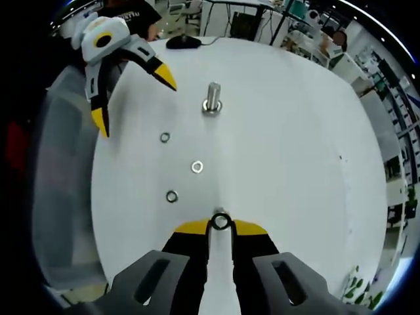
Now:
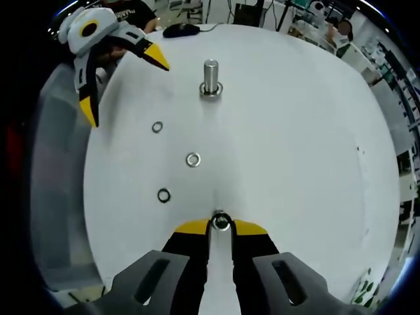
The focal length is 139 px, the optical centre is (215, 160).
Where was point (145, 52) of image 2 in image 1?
[155, 71]
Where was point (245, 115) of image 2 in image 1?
[241, 129]
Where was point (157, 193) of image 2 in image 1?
[165, 195]
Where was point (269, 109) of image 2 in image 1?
[261, 124]
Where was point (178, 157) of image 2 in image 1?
[184, 165]
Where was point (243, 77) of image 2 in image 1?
[239, 94]
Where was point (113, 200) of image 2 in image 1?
[122, 202]
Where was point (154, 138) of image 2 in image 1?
[161, 147]
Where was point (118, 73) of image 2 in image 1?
[123, 81]
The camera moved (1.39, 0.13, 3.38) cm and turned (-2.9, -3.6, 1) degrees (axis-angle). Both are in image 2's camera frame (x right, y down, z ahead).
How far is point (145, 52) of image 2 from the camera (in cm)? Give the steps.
Same point in image 1: (155, 71)
Lens distortion: too large to triangulate
Estimated depth: about 12.5 cm
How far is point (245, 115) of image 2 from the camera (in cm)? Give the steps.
Same point in image 1: (241, 129)
Lens distortion: small
With the camera's turn undone = (241, 129) rotated by (2.9, 3.6, -1) degrees = (250, 120)
Shift in x = 250 - 245 = 5 px, too small to triangulate
Estimated depth: about 19.9 cm
